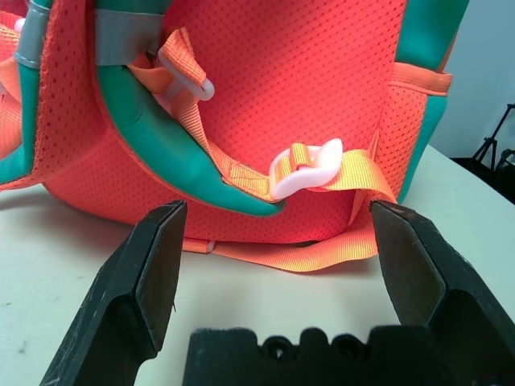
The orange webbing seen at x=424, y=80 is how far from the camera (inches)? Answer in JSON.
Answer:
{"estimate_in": 6.3}
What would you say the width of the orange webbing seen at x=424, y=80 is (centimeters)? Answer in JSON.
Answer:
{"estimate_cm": 1.1}
